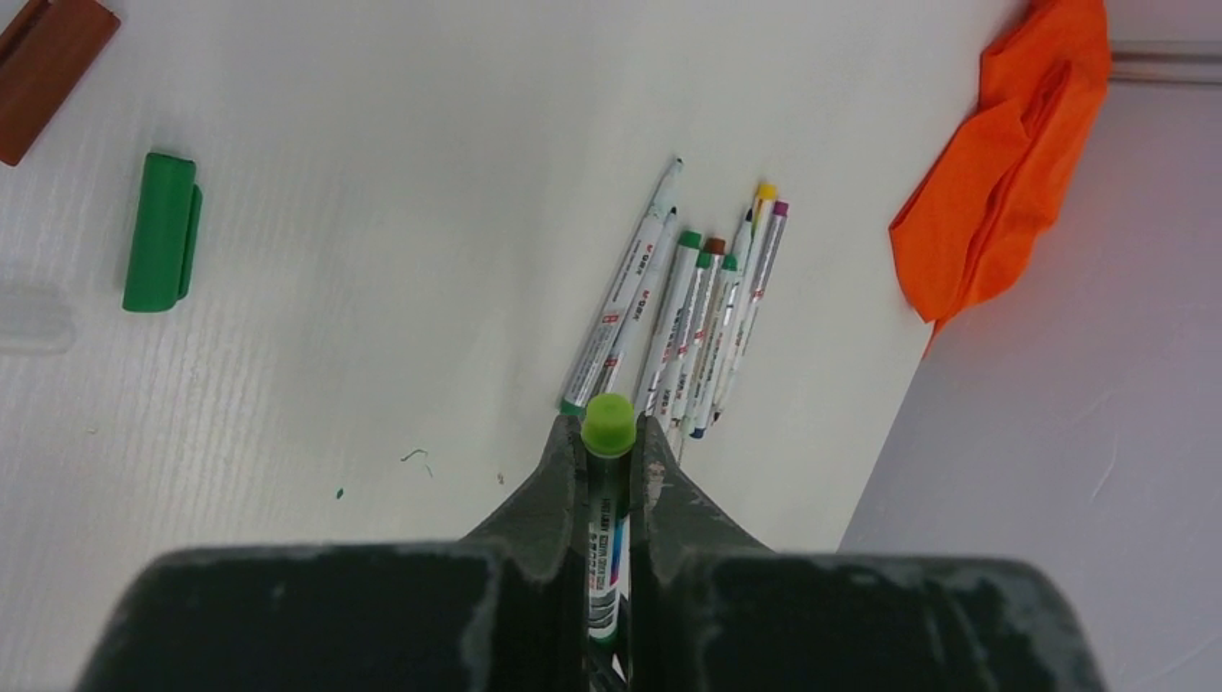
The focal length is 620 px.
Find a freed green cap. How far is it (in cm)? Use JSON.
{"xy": [608, 428], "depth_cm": 12.2}
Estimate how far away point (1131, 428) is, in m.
0.553
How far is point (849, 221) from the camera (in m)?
0.414
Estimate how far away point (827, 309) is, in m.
0.437
